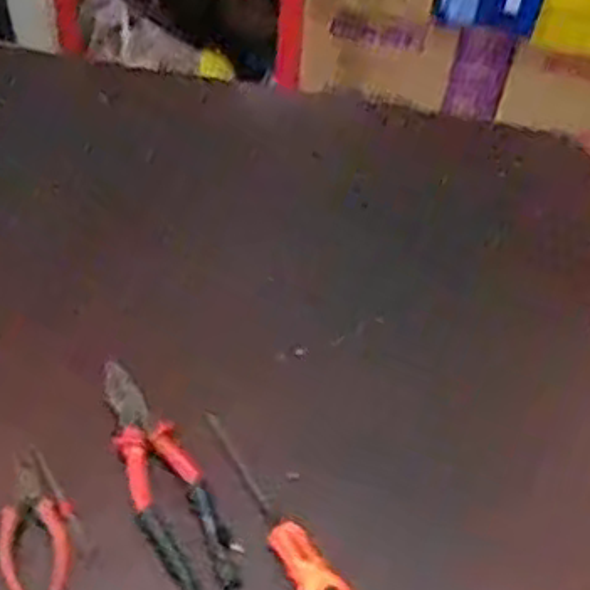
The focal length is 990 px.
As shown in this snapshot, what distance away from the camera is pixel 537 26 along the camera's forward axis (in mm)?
1617

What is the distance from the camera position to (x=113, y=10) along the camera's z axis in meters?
1.678

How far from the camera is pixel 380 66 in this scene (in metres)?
1.729

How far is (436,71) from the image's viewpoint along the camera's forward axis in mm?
1749

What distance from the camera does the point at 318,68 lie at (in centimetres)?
175.4

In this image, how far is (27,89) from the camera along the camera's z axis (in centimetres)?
99.7

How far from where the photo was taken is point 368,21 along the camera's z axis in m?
1.640

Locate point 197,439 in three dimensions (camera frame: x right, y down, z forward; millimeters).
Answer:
(-78, 114, 787)

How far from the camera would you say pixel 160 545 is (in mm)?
733

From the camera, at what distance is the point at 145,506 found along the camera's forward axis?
748 mm

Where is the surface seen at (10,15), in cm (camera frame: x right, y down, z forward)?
(-47.0, -46.2, 160.8)

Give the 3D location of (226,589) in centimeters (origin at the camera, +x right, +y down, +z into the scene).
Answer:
(-5.0, 21.1, 71.8)
